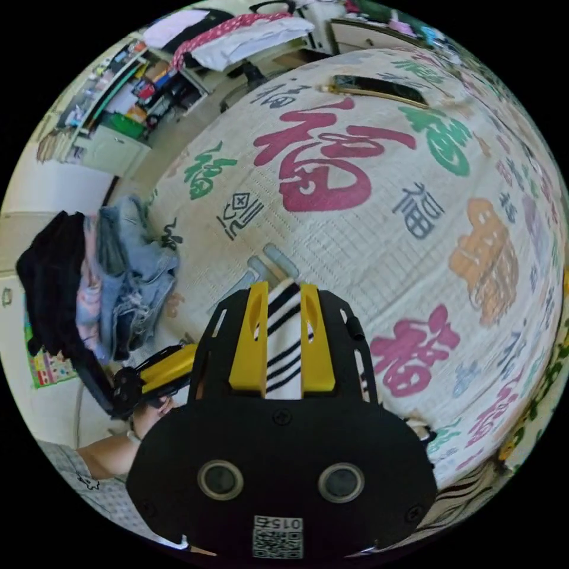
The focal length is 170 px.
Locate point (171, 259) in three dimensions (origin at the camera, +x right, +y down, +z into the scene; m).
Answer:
(-0.177, -0.045, 0.228)

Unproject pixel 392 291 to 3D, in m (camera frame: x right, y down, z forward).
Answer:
(0.118, 0.004, 0.159)

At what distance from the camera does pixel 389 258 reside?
0.517 ft

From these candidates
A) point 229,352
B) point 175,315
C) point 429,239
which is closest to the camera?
point 229,352

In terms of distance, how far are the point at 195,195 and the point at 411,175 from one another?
312 mm

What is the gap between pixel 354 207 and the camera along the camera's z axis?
164 mm

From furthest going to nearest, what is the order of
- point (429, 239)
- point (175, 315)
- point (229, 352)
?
point (175, 315)
point (429, 239)
point (229, 352)

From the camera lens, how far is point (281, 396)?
0.20m

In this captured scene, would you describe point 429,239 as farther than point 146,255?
No

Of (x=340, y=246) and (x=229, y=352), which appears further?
(x=340, y=246)

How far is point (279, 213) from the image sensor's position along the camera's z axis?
18.9cm

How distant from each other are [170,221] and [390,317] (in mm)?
363

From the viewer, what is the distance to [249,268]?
0.20 m

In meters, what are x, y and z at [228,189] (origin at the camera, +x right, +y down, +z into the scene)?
(-0.079, -0.141, 0.208)

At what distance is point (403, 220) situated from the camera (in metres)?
0.15

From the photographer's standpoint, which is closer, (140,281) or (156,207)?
(140,281)

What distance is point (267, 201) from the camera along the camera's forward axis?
19.3 centimetres

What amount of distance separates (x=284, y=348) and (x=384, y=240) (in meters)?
0.17

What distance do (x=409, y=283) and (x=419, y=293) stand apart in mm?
18

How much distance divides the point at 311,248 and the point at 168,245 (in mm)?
240

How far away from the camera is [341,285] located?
6.86 inches

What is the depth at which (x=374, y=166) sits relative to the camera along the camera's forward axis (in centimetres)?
15.2

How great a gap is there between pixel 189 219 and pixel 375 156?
282 millimetres
